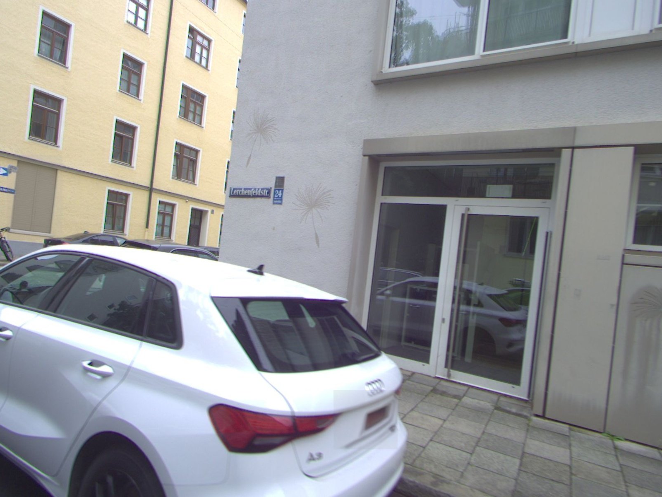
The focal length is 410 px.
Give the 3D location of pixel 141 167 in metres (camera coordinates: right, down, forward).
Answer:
(-9.75, -4.01, 20.82)

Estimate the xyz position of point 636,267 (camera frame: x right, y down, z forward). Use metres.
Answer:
(3.01, 0.18, 4.12)

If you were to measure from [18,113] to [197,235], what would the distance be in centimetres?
1077

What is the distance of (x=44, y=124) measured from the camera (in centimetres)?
1698

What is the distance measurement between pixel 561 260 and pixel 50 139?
2035cm

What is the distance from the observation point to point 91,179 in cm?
1868

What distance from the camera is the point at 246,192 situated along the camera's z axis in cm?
696

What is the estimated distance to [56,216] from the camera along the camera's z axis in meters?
17.5

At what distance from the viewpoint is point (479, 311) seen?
7.72m

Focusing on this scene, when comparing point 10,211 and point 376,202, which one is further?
point 10,211

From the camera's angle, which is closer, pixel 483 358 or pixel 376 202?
pixel 376 202

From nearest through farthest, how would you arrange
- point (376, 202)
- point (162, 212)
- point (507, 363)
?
point (376, 202) < point (507, 363) < point (162, 212)

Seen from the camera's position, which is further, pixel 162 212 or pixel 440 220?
pixel 162 212

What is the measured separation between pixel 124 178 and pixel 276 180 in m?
16.5

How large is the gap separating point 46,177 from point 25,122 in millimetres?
2165

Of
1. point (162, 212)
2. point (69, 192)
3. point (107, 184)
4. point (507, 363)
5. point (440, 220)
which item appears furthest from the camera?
point (162, 212)

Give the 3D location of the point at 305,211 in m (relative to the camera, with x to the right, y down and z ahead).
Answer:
(-0.41, -0.55, 6.35)

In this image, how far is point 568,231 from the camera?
14.7 feet

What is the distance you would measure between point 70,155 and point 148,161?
389 centimetres

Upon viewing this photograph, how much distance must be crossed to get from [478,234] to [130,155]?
1792 cm

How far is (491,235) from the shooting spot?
1779cm

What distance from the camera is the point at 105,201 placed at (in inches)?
760

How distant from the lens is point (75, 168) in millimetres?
18048
